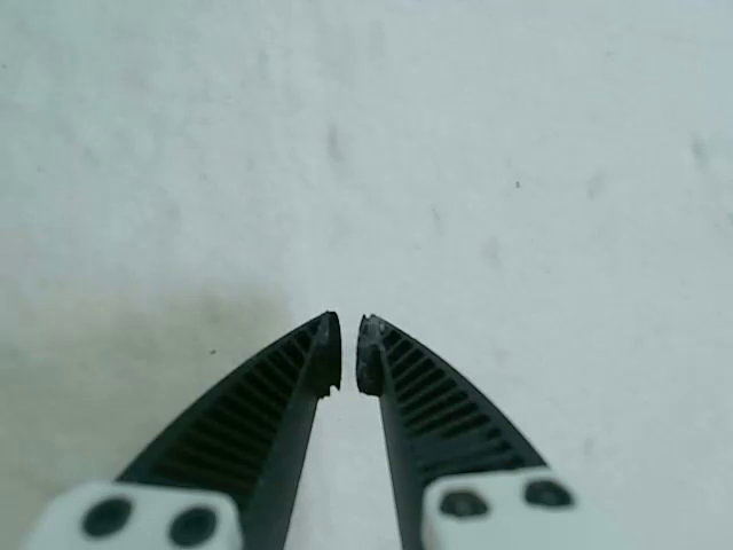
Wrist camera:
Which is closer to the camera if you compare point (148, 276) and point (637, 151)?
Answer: Point (148, 276)
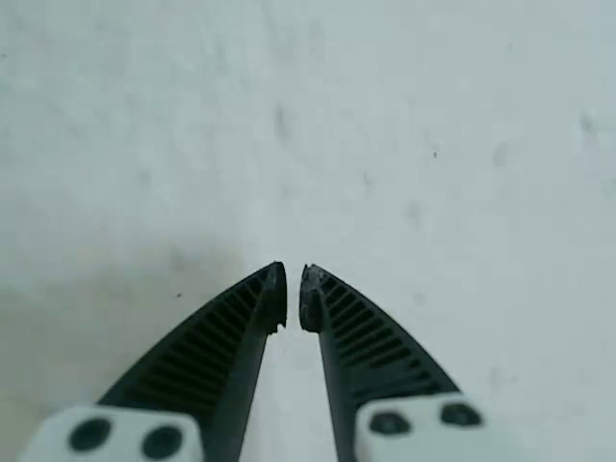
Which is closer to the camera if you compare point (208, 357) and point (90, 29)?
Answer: Point (208, 357)
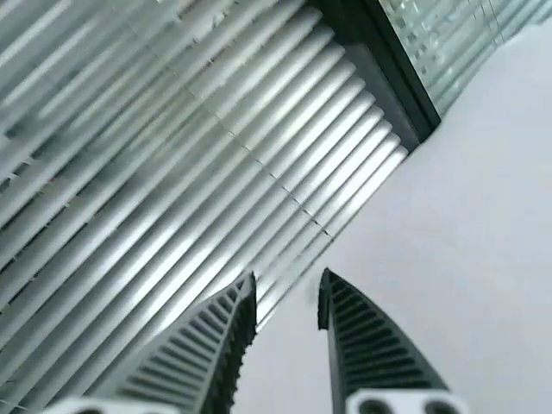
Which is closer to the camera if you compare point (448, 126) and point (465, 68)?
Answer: Point (448, 126)
